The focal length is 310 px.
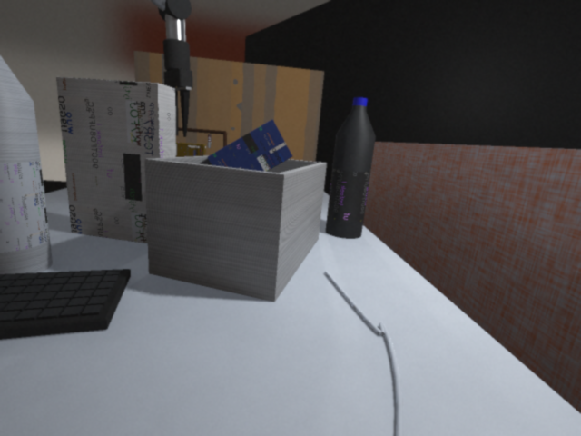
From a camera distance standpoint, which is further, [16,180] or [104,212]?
[104,212]

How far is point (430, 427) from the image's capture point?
0.243 meters

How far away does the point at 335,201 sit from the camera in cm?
70.5

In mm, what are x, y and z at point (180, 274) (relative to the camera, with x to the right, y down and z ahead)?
(-159, 82, 444)

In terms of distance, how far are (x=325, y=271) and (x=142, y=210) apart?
0.351m

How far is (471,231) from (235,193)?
0.645 metres

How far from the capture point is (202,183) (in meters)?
0.401

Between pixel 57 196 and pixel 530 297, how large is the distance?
1187 millimetres

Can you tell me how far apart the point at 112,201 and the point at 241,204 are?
32.2 cm

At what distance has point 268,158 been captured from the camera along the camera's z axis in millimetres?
523

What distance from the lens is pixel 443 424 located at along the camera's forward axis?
0.246 m

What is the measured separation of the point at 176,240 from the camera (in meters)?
0.433

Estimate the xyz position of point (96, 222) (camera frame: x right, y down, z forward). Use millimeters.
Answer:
(-370, 10, 587)

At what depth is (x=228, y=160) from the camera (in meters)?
0.515

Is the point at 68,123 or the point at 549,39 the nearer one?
the point at 68,123

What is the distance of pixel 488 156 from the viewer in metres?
0.721

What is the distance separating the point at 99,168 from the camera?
22.00 inches

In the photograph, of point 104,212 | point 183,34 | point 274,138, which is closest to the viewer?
point 274,138

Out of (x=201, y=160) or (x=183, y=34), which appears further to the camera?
(x=183, y=34)

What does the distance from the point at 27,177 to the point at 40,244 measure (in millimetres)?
96

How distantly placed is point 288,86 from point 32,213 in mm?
1392

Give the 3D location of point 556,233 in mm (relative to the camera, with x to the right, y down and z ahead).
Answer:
(475, 28, 549)

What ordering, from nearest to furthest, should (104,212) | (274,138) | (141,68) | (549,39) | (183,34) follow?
(274,138)
(104,212)
(183,34)
(141,68)
(549,39)
